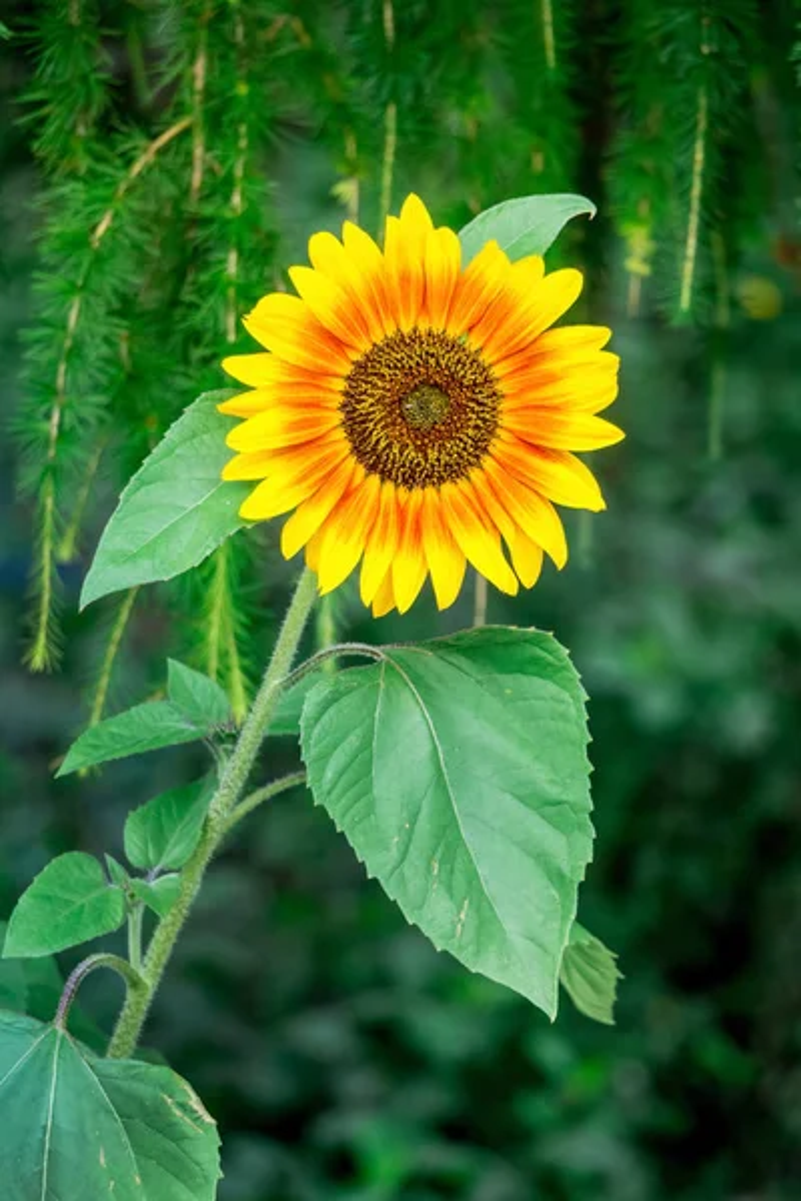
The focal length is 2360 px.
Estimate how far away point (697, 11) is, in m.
1.031
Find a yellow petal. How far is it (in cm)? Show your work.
Location: (407, 261)
Edge pixels: (403, 329), (409, 197)
Apparent span = √((409 − 403)² + (329 − 197)²) = 132 px
Physical span ≈ 4.7 cm
Depth = focal length × physical span / apparent span = 2360 × 4.7 / 132 = 84.0 cm
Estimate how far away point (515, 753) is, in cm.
85.7
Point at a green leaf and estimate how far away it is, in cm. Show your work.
Location: (465, 791)
Edge pixels: (409, 647), (553, 1015)
Apparent span = √((553 − 409)² + (1015 − 647)²) = 395 px
Physical span ≈ 14.3 cm
Depth = focal length × physical span / apparent span = 2360 × 14.3 / 395 = 85.4 cm
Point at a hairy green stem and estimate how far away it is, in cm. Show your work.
Location: (217, 817)
Edge pixels: (117, 1057), (313, 577)
Apparent span = √((313 − 117)² + (1057 − 577)²) = 518 px
Physical span ≈ 19.9 cm
Depth = focal length × physical span / apparent span = 2360 × 19.9 / 518 = 90.7 cm
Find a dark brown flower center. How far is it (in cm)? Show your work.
Location: (421, 409)
Edge pixels: (375, 473), (467, 345)
Apparent span = √((467 − 375)² + (473 − 345)²) = 158 px
Physical span ≈ 5.8 cm
Depth = focal length × physical span / apparent span = 2360 × 5.8 / 158 = 86.6 cm
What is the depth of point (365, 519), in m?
0.874
